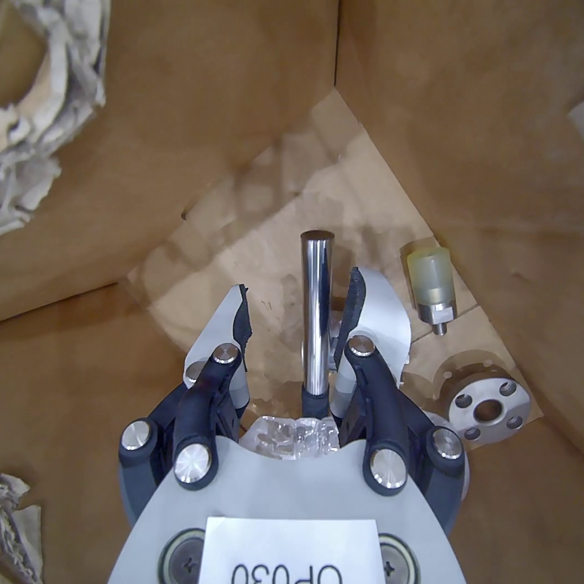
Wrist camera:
The physical width of the yellowish cap comes out to 1 inch.
To grasp the round steel flange, the gripper must open about 2 inches.
The round steel flange appears at a camera distance of 7 inches.
As the crow flies, the yellowish cap near x=431, y=285 to the round steel flange near x=486, y=412 is 4 inches.
